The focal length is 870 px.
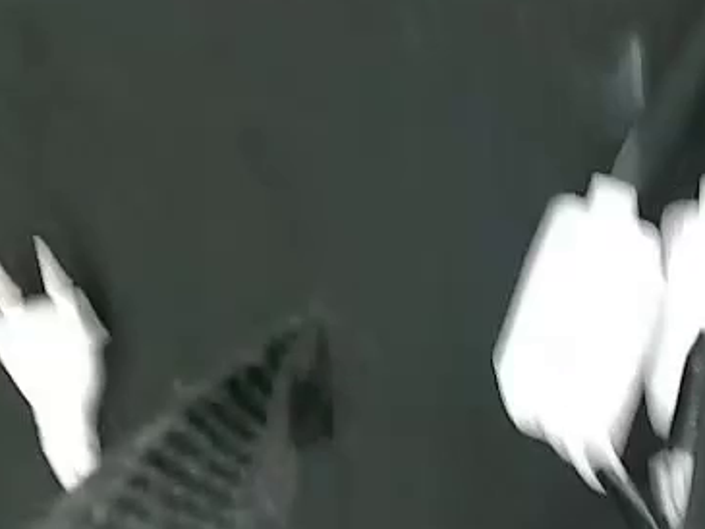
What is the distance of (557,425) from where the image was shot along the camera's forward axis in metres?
0.230

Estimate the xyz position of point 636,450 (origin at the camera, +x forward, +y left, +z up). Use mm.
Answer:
(235, -76, -50)

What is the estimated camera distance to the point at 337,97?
0.228 m

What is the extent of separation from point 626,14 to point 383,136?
0.239 feet

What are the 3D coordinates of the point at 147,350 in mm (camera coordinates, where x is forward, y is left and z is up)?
(232, 53, -22)

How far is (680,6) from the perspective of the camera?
22.6 centimetres

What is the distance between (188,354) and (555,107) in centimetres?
11.6

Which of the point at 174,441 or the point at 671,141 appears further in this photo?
the point at 671,141

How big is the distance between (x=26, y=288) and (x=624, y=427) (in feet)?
0.524

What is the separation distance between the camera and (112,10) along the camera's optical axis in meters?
0.226

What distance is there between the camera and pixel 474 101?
228 mm

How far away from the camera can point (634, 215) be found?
22.8cm

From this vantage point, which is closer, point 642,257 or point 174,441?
point 174,441

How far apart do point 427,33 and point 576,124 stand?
46 mm

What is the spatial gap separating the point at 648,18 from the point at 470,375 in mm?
106

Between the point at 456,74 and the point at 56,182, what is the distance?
0.350 ft

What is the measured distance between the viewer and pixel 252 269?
231 mm

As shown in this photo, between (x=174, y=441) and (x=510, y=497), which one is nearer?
(x=174, y=441)

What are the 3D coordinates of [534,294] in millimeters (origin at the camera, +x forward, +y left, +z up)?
(230, -48, -8)

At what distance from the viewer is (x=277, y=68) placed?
0.228 m

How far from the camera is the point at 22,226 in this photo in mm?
230
